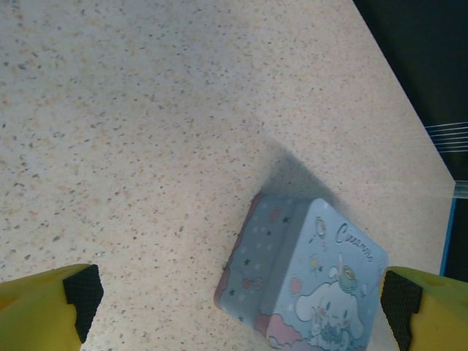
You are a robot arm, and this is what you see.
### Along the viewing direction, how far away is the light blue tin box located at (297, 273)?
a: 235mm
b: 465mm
a: 235mm

